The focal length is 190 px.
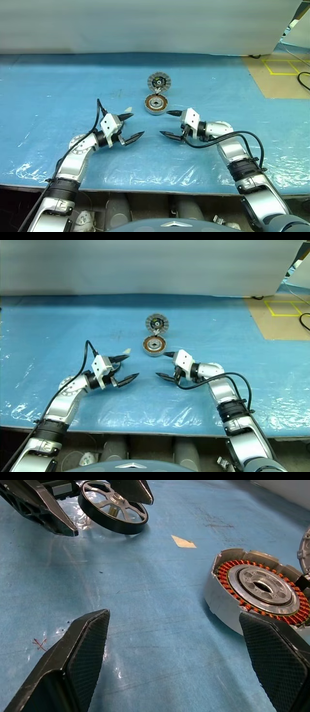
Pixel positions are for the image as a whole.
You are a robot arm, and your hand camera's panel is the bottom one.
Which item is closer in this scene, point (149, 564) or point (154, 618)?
point (154, 618)

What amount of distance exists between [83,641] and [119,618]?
9.3cm

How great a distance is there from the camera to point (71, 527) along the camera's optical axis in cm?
12.7

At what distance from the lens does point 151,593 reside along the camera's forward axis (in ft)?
0.62

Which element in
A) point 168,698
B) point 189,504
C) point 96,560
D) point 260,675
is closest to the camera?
point 260,675

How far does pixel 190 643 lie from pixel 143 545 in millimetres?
141

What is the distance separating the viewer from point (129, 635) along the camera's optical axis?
0.505 feet

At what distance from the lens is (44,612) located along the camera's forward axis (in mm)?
150

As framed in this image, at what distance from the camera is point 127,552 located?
0.23m

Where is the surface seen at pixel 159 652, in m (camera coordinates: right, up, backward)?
(0.005, -0.043, -0.149)

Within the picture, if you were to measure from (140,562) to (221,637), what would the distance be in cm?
11.7

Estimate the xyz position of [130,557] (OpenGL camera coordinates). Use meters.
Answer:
(-0.026, 0.047, -0.222)

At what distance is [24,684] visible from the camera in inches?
2.18

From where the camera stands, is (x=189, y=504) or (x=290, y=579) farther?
(x=189, y=504)

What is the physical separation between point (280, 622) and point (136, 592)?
129mm

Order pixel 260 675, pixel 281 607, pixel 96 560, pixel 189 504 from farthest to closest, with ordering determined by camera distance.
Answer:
pixel 189 504 → pixel 96 560 → pixel 281 607 → pixel 260 675

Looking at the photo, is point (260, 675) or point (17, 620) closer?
point (260, 675)

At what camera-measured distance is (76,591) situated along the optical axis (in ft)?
0.56

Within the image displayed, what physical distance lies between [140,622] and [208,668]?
65 mm

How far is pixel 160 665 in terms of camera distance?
0.466 ft

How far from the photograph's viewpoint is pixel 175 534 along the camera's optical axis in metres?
0.28

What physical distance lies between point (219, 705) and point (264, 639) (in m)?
0.07

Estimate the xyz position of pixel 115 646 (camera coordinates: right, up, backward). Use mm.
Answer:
(-28, -37, -145)
